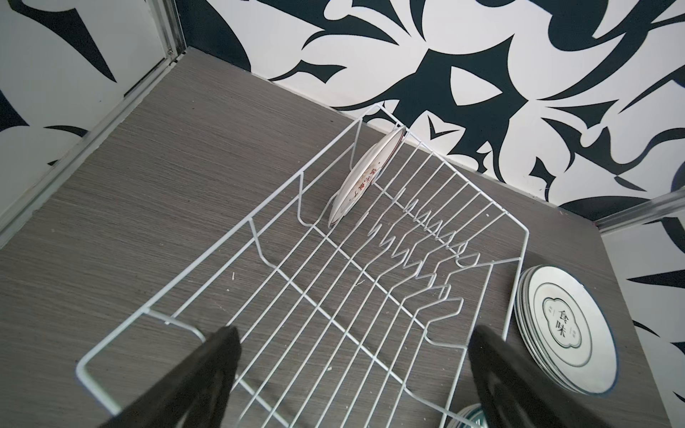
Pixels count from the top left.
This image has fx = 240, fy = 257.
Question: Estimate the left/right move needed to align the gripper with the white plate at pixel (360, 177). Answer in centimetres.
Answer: Right: 1.4 centimetres

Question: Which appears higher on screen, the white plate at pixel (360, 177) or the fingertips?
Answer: The white plate at pixel (360, 177)

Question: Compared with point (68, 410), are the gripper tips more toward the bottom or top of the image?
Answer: Top

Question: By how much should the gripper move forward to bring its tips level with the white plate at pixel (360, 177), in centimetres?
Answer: 20.3 centimetres

